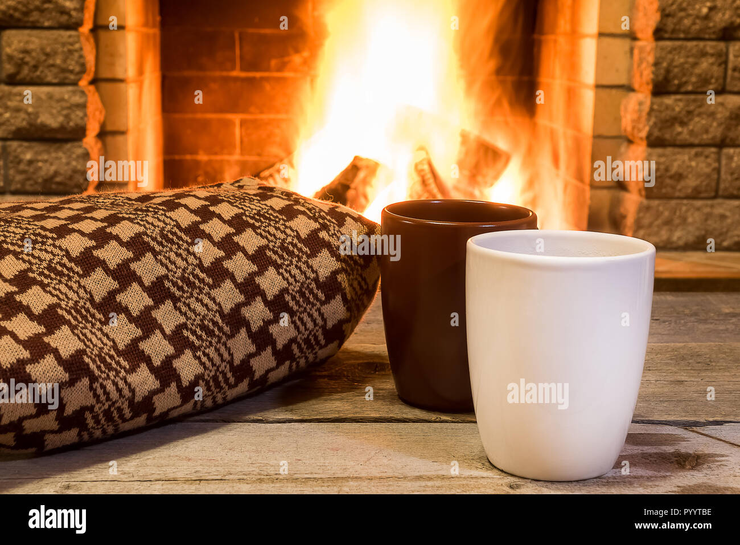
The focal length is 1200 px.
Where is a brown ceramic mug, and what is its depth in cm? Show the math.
Location: (434, 293)
Opposite edges: (419, 406), (447, 199)
Span in the image = sqrt((447 - 419)^2 + (406 - 199)^2) = 209 px
Real span ≈ 10.4 cm
Distance from the camera = focal length * real span / span in the image = 1200 * 10.4 / 209 = 59.7 cm
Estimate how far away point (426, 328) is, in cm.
59.9
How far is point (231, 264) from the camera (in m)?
0.593
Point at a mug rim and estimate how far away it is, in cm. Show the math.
Location: (562, 259)
Opposite edges: (467, 245), (655, 249)
Span in the image = sqrt((655 - 467)^2 + (249 - 245)^2) = 188 px
Real span ≈ 8.2 cm
Distance from the camera = focal length * real span / span in the image = 1200 * 8.2 / 188 = 52.3 cm
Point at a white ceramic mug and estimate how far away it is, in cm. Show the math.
Location: (556, 345)
Opposite edges: (550, 479), (563, 232)
Span in the image = sqrt((563 - 550)^2 + (479 - 232)^2) = 247 px
Real span ≈ 10.9 cm
Distance from the camera = focal length * real span / span in the image = 1200 * 10.9 / 247 = 53.0 cm
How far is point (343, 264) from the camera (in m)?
0.628
